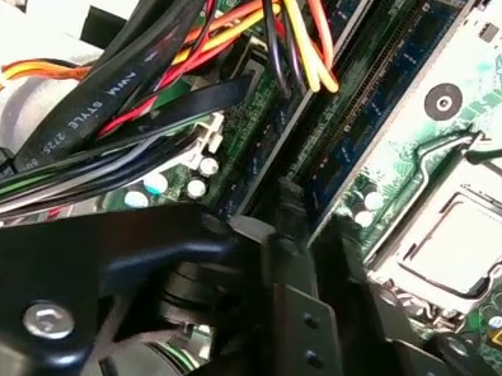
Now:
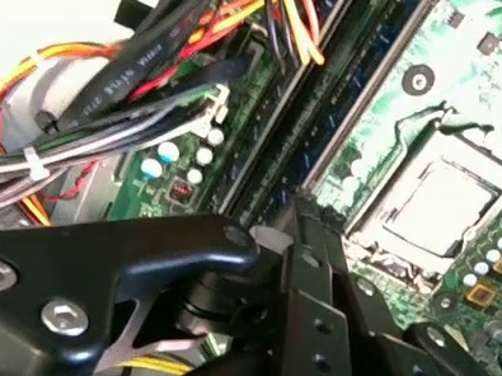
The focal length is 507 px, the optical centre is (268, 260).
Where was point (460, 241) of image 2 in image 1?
[486, 279]
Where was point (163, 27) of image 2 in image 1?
[136, 50]
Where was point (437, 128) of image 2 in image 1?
[464, 156]
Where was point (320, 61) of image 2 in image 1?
[333, 88]
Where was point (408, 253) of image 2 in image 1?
[427, 292]
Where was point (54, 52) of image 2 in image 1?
[19, 71]
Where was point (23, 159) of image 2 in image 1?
out of view
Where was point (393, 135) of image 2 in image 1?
[413, 163]
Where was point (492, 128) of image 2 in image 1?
out of view
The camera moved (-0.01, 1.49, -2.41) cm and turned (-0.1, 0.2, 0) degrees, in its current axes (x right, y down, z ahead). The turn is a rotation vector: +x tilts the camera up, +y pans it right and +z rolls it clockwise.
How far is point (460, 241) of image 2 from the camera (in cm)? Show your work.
In image 1: (486, 279)
Lens distortion: small
Corrected for the turn = (486, 279) rotated by (0.1, -0.2, 0) degrees = (484, 278)
Parallax in y = 278 − 241 = 37 px
Pixels from centre = 278 − 260 = 18 px
Depth = (focal length × move down − pixels from centre × move ahead) ÷ parallax = (507 × 1.49 − 18 × (-2.41)) ÷ 37 = (755.43 − (-43.38)) ÷ 37 = 798.81 ÷ 37 = 21.6 cm
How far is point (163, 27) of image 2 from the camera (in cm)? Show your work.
In image 1: (136, 50)
Lens distortion: small
Corrected for the turn = (136, 50) rotated by (0.1, -0.2, 0) degrees = (134, 49)
Parallax in x = 134 − 163 = -29 px
Pixels from centre = 134 − 268 = -134 px
Depth = (focal length × move right − pixels from centre × move ahead) ÷ parallax = (507 × (-0.01) − (-134) × (-2.41)) ÷ (-29) = (-5.07 − 322.94) ÷ (-29) = -328.01 ÷ (-29) = 11.3 cm
